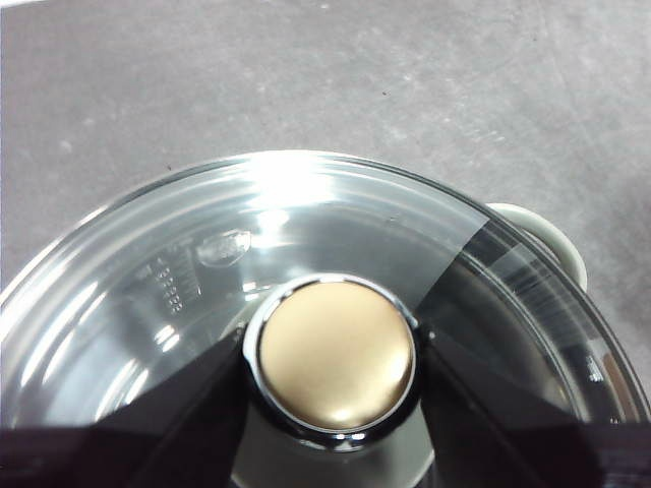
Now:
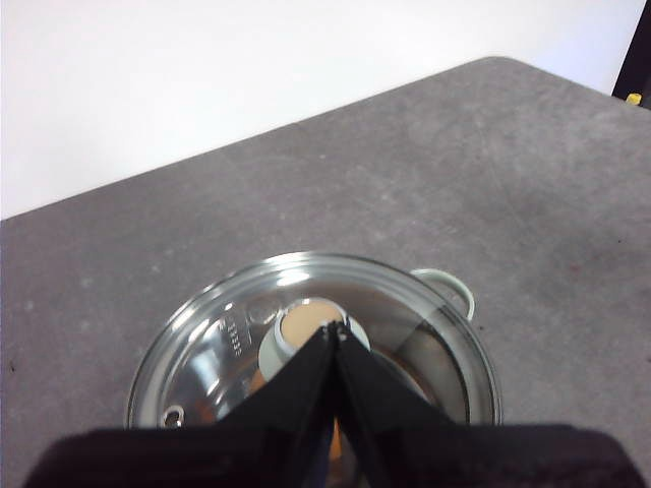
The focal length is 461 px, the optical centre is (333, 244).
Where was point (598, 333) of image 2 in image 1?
out of view
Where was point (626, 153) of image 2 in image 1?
out of view
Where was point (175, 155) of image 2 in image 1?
out of view
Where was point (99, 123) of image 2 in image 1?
out of view
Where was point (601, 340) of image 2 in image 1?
out of view
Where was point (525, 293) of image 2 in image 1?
[591, 239]
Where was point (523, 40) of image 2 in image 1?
out of view
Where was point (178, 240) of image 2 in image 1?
[104, 104]
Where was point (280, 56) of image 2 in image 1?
out of view
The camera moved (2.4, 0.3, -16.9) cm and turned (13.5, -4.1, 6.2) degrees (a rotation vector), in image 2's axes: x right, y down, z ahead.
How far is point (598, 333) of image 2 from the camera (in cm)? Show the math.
In image 1: out of view, so can't triangulate
Depth by eye ≈ 48.7 cm
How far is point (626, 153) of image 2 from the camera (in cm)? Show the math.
In image 1: out of view, so can't triangulate
Depth by eye ≈ 73.5 cm
